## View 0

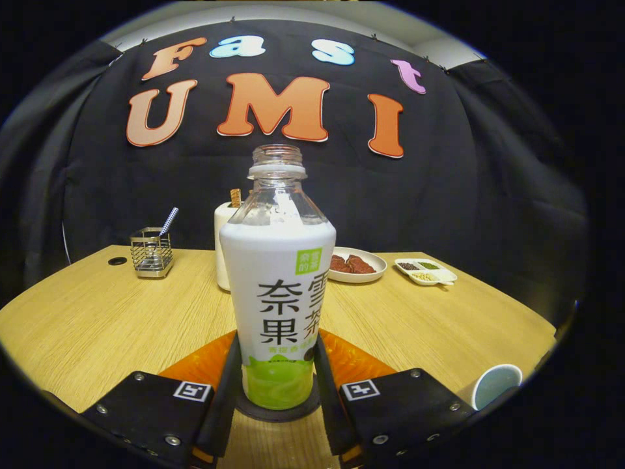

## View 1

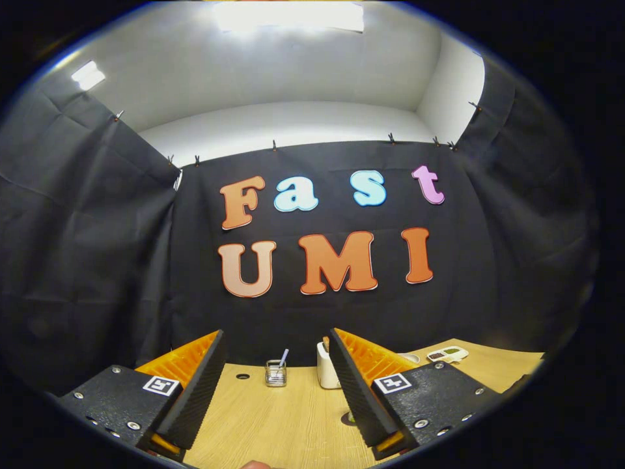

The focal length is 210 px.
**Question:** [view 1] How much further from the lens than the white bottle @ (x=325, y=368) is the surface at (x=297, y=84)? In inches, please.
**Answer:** Roughly 52.0 in farther from the camera.

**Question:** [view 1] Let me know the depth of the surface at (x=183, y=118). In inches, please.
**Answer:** 75.4 in from the camera.

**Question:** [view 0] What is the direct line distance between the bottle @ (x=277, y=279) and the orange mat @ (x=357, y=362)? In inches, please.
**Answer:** Approximately 2.7 in.

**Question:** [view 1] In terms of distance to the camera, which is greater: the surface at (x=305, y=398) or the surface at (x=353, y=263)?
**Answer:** The surface at (x=353, y=263) is farther.

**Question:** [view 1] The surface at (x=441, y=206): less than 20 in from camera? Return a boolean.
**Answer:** False

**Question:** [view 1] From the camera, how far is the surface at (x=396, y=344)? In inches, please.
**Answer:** That's 30.7 in.

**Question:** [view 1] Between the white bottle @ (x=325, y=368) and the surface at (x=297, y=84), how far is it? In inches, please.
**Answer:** About 106.3 in, straight-line.

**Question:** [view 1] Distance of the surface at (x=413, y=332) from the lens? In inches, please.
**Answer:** 31.5 in, roughly.

